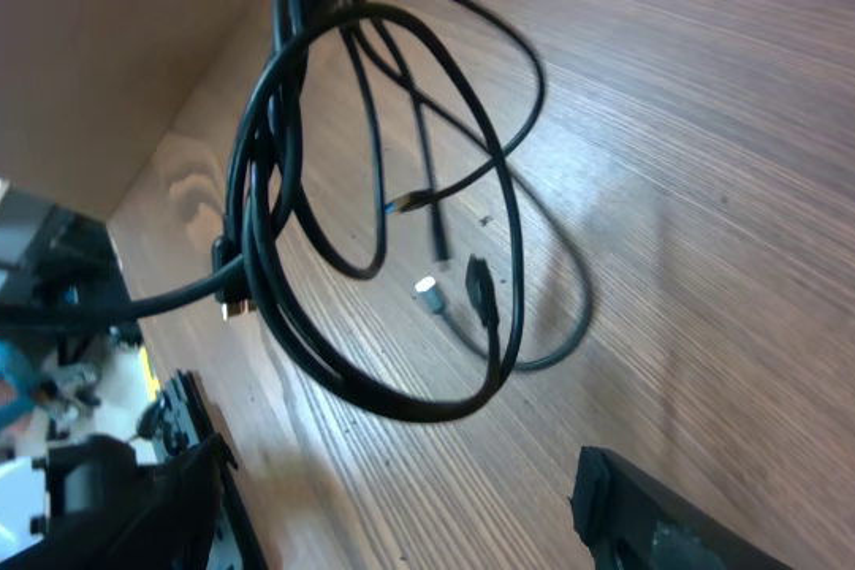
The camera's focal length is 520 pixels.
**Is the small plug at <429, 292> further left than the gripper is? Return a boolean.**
False

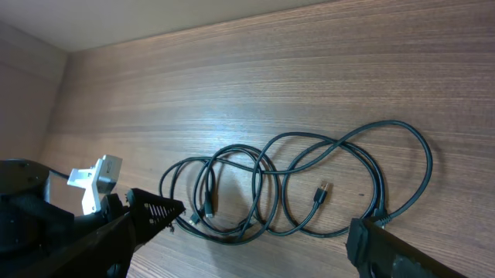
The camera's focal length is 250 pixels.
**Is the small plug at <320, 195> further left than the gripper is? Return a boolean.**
False

